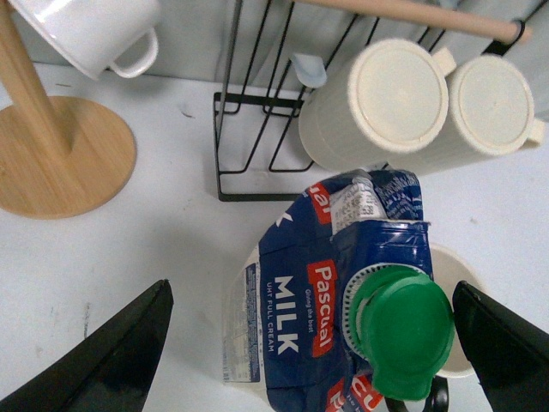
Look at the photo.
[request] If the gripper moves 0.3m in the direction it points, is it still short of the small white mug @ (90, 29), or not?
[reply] no
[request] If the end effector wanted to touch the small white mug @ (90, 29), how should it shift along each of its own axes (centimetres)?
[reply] 11.7cm to the left; 6.2cm up; 14.9cm forward
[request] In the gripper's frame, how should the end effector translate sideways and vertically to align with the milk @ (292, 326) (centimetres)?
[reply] 0.2cm to the left; 3.9cm down
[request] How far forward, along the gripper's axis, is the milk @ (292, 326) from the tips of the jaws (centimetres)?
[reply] approximately 1.8cm
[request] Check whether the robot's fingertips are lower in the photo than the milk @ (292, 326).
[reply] no
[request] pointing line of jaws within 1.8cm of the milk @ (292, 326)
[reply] no
